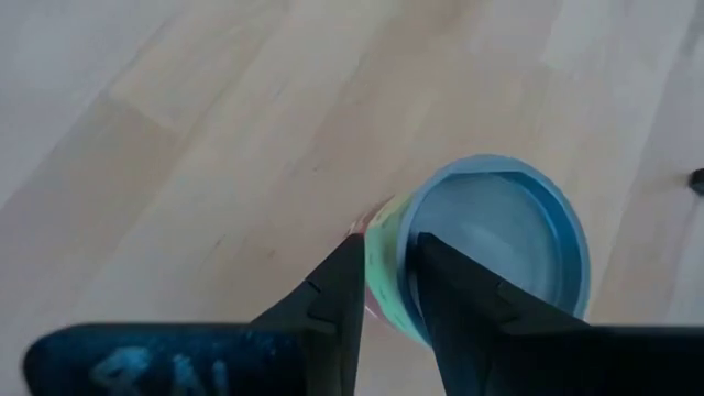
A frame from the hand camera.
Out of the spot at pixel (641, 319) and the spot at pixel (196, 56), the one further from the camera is the spot at pixel (641, 319).
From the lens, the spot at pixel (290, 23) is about 189 mm away.
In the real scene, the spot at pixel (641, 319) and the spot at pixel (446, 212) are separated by 185 mm, point to point.
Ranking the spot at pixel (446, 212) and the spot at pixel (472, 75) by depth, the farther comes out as the spot at pixel (472, 75).
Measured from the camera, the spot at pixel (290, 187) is 174 mm away.
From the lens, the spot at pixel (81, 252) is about 148 mm away.
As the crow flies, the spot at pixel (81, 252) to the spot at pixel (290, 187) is 92 mm.
